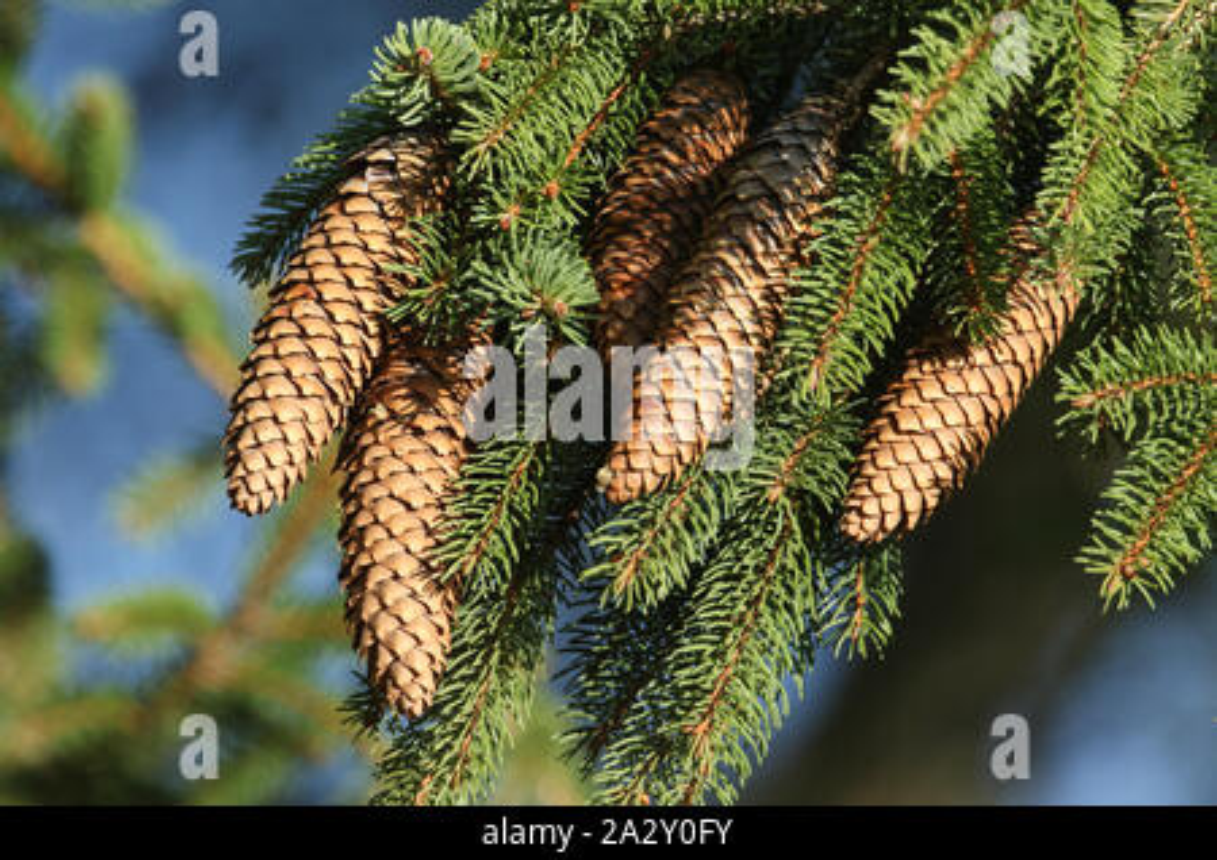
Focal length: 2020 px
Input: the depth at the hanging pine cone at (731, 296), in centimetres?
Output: About 53.1 centimetres from the camera.
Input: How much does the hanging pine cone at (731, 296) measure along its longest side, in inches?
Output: It comes to about 4.7 inches.
